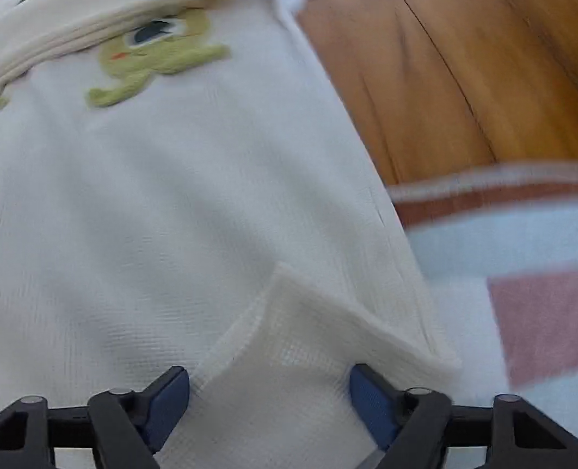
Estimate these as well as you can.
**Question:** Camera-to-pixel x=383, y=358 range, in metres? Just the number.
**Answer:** 0.134

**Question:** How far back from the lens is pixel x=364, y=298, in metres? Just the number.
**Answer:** 0.163

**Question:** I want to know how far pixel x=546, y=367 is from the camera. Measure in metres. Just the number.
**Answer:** 0.150

